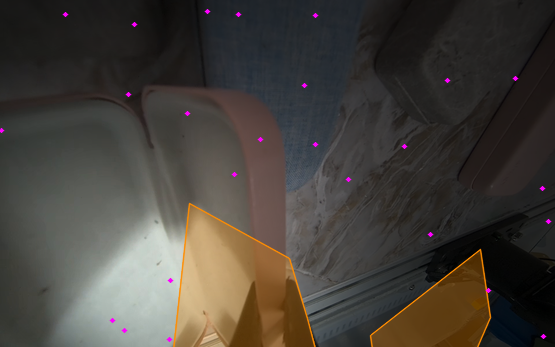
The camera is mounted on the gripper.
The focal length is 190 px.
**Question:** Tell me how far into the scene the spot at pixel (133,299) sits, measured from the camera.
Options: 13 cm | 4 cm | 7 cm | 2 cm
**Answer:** 13 cm

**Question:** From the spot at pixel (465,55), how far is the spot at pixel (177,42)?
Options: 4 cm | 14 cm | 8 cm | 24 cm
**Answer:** 14 cm

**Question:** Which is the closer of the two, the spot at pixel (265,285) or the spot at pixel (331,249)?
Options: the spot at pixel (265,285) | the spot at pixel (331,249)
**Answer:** the spot at pixel (265,285)

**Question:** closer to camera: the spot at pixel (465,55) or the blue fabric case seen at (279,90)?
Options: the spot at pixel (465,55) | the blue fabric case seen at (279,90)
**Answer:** the blue fabric case seen at (279,90)

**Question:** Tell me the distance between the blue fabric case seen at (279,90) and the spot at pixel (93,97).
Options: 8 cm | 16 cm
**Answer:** 8 cm

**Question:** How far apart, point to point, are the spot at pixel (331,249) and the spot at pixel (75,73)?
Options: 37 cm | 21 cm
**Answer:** 21 cm

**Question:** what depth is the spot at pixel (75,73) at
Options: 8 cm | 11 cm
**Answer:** 8 cm

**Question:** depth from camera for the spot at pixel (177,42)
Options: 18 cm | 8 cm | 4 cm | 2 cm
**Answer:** 8 cm

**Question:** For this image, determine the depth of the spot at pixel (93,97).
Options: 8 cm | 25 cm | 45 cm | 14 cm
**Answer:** 8 cm

